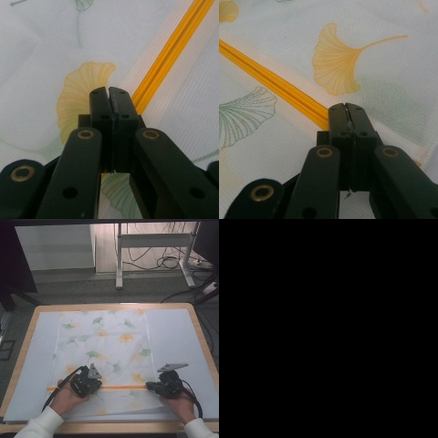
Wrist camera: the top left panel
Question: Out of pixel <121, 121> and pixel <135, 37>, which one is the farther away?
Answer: The farther one is pixel <135, 37>.

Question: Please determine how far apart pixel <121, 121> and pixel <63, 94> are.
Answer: Just about 0.051 meters.

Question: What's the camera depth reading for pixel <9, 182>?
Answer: Roughly 0.056 meters.

